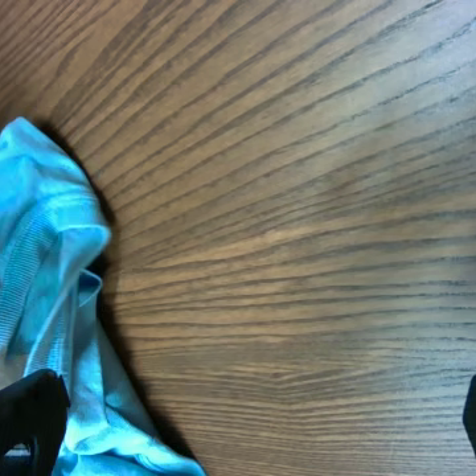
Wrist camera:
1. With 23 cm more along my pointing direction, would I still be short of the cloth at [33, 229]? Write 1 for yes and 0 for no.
0
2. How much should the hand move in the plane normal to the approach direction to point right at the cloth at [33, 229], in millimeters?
132 to the left, 25 down
